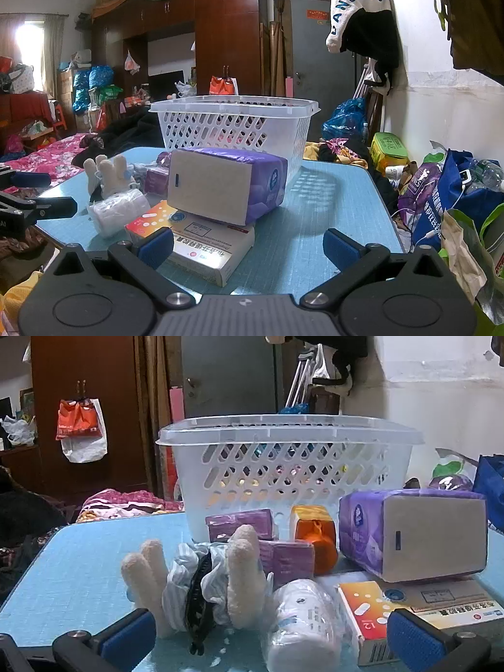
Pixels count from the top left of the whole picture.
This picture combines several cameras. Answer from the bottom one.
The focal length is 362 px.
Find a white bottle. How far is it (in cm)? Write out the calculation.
Pixel: (302, 632)
Edges: (266, 633), (341, 635)
Apparent size = √((341 − 266)² + (635 − 633)²) = 75 px
Real size ≈ 4.3 cm
Depth = focal length × real size / apparent size = 362 × 4.3 / 75 = 20.8 cm
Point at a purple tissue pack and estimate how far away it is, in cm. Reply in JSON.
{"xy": [414, 532], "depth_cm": 24.5}
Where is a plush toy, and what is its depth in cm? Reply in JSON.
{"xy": [203, 579], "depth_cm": 22.8}
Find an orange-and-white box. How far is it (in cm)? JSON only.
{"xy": [367, 622], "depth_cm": 22.3}
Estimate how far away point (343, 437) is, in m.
0.333
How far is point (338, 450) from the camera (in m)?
0.349
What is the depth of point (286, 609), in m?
0.213
